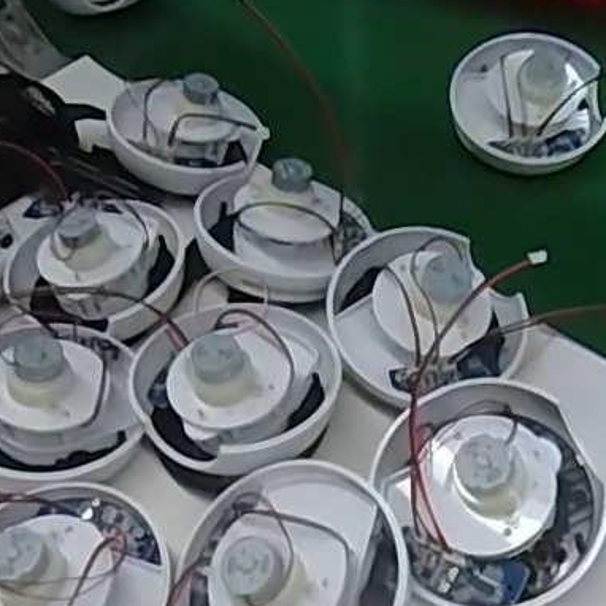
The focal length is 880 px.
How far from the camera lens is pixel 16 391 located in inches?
17.16

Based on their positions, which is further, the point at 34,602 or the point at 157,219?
the point at 157,219

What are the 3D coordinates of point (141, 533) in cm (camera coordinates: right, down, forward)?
(-7.6, 10.8, 41.5)

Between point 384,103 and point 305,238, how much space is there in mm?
384

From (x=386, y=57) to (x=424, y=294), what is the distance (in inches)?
19.57

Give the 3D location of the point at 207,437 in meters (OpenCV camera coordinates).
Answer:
(-0.047, 0.065, 0.431)

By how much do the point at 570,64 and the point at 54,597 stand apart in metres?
0.443

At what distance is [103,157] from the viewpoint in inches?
23.78

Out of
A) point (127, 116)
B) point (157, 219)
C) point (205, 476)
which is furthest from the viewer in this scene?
point (127, 116)

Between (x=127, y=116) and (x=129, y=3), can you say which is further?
(x=129, y=3)

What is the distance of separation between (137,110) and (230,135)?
0.069 meters

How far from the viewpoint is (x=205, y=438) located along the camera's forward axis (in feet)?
1.414

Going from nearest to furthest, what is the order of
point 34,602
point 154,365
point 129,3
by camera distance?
point 34,602
point 154,365
point 129,3

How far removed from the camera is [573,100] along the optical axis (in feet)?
1.861

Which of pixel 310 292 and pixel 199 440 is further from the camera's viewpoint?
pixel 310 292

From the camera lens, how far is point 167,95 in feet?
1.946

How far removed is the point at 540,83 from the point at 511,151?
0.048 meters

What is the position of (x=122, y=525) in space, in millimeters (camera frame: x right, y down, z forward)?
(-85, 105, 417)

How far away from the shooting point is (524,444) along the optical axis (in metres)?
0.386

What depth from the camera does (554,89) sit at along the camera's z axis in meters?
0.576

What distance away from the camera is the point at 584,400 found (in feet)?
1.579

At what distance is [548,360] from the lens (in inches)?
19.44

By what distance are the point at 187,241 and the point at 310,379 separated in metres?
0.144
